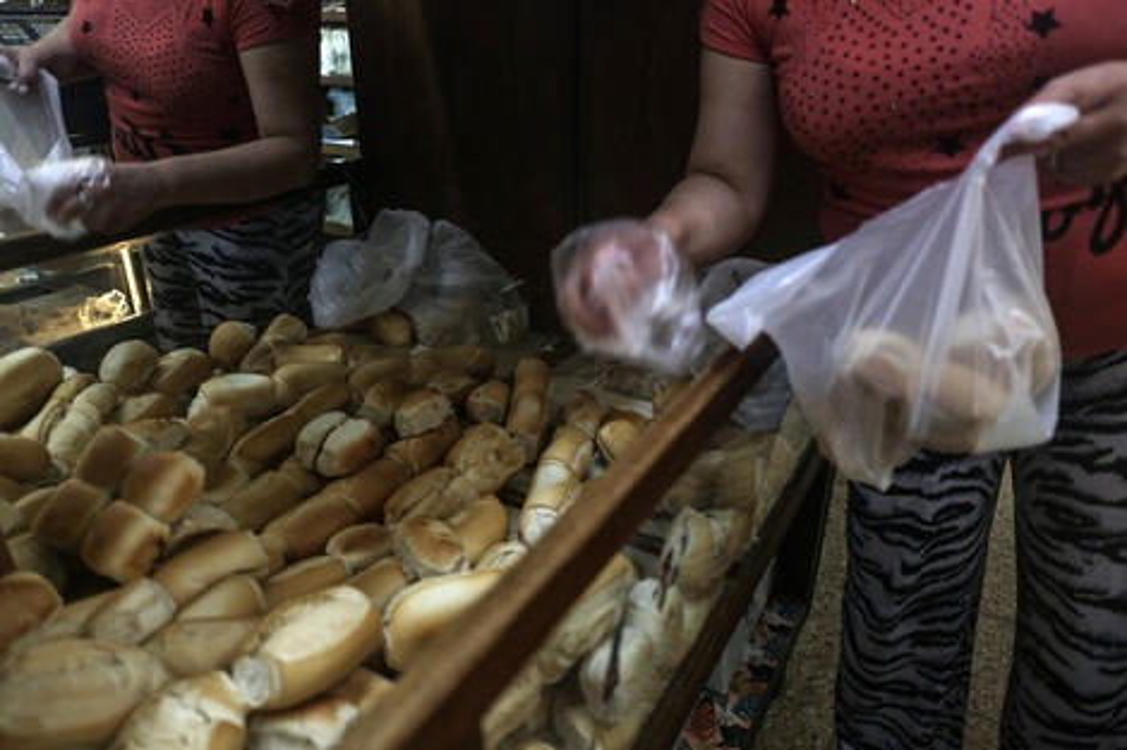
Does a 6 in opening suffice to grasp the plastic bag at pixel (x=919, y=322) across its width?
no
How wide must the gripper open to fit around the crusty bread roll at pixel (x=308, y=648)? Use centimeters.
7.1 cm
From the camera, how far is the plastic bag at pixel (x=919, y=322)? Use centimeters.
105.9 cm
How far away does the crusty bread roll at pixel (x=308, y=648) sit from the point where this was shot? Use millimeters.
1001 mm
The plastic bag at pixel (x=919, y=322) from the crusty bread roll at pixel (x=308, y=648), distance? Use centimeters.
55.1 cm
